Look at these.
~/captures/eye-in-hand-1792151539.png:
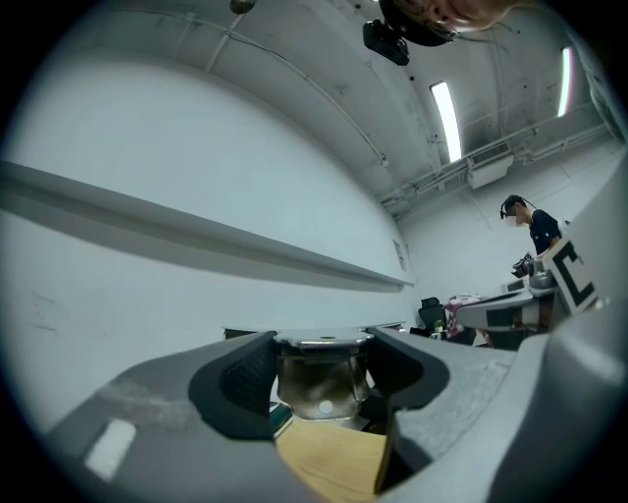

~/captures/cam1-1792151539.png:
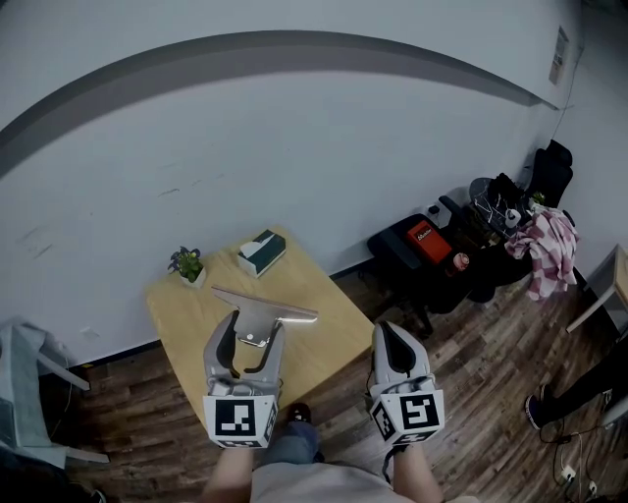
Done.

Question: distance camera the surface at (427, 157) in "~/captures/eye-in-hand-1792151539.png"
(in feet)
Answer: approximately 6.3ft

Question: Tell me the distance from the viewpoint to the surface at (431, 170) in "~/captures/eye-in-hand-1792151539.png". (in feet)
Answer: approximately 7.0ft

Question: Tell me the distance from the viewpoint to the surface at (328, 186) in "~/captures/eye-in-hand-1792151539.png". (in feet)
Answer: approximately 4.3ft

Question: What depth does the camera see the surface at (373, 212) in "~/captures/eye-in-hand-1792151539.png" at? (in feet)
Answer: approximately 6.6ft

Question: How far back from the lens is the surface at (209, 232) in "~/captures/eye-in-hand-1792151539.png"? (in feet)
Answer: approximately 1.8ft

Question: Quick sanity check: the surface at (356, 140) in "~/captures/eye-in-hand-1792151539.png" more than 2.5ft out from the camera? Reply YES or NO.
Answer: YES

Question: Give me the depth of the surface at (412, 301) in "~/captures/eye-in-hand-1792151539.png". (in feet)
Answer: approximately 7.9ft

